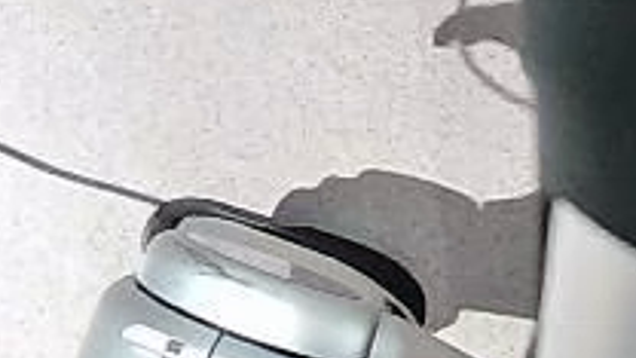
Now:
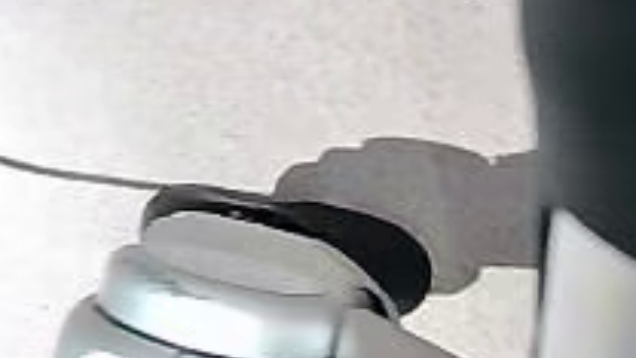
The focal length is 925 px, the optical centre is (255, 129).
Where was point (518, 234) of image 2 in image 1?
[513, 279]
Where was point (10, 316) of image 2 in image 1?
[9, 317]
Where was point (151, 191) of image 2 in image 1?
[153, 205]
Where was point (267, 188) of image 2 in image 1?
[269, 210]
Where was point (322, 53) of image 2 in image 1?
[345, 84]
